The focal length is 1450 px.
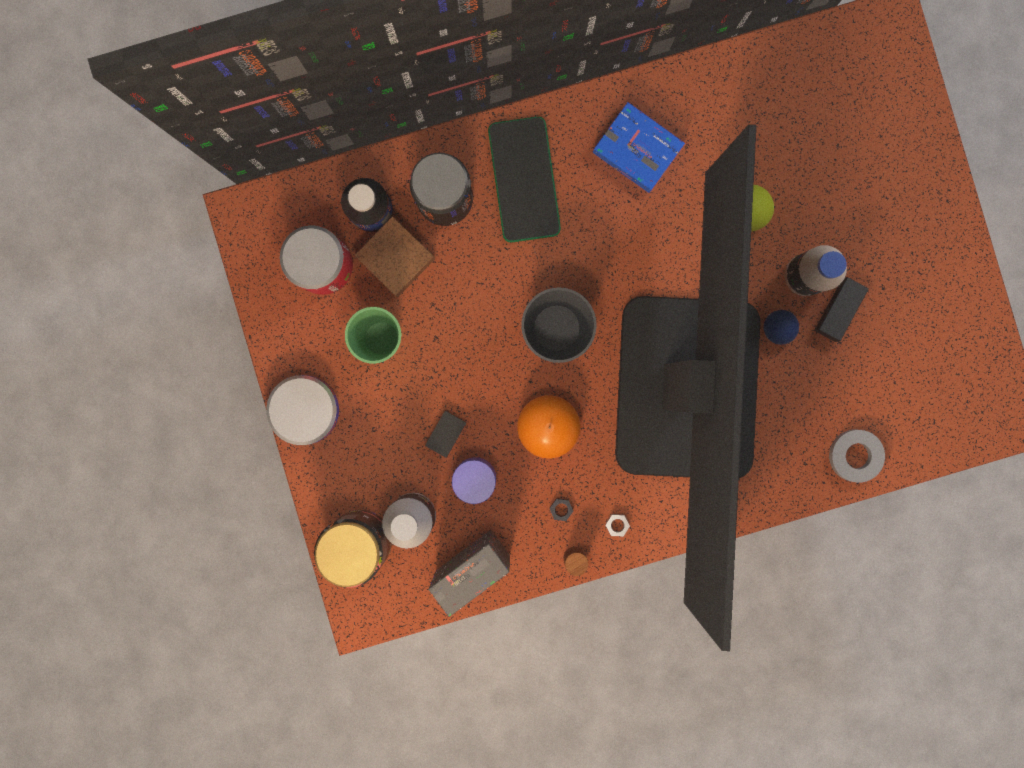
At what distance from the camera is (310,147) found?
2.072m

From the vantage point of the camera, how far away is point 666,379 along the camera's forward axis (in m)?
1.753

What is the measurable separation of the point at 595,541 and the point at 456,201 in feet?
1.504

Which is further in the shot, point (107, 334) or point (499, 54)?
point (107, 334)

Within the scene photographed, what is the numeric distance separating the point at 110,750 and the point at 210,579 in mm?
349

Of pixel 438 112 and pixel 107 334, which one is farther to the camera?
pixel 107 334

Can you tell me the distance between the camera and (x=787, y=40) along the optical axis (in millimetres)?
1796

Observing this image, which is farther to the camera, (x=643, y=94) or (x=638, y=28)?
(x=638, y=28)

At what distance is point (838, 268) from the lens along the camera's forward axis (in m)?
1.642

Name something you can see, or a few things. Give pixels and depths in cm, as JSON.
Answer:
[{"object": "box", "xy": [470, 573], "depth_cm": 162.5}, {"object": "can", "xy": [302, 410], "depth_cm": 176.0}]

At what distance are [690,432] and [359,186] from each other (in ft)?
1.640

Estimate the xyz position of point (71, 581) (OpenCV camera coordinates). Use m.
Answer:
(-0.776, 0.348, 2.563)

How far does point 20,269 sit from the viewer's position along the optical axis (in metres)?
2.565

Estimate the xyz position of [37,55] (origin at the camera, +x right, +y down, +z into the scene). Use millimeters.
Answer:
(-837, -579, 2566)

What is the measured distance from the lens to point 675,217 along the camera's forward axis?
1.796 meters

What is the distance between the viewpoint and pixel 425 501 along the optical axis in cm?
174.1

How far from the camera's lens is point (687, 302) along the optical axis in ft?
5.858

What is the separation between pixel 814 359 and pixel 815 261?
0.565ft
